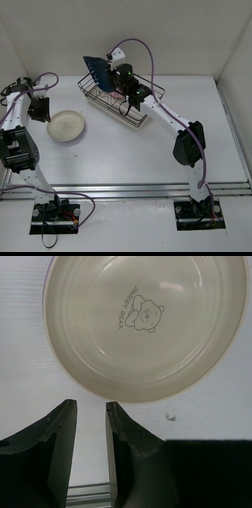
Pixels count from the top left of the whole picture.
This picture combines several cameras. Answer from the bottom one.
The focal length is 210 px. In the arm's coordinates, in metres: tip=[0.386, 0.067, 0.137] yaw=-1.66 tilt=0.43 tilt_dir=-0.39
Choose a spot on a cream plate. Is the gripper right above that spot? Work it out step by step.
Cream plate: at (144, 317)
Where the gripper would land: (81, 356)
Offset right in the image ≈ 0.068 m
Offset up in the image ≈ 0.041 m
Image right, in the arm's axes = (cos(yaw), sin(yaw)) = (cos(-1.66), sin(-1.66)) = (-0.089, -0.996)
Image up, in the arm's axes = (-sin(yaw), cos(yaw)) = (0.996, -0.089)
Move = offset right · image right + offset up · image up = 0.068 · (-0.089, -0.996) + 0.041 · (0.996, -0.089) = (0.035, -0.071) m
New position = tip + move = (0.386, 0.067) + (0.035, -0.071) = (0.421, -0.004) m
Distance to move = √(0.035² + (-0.071)²) = 0.079 m
Lined up (within 0.02 m)? 0.079 ≥ 0.02, so no
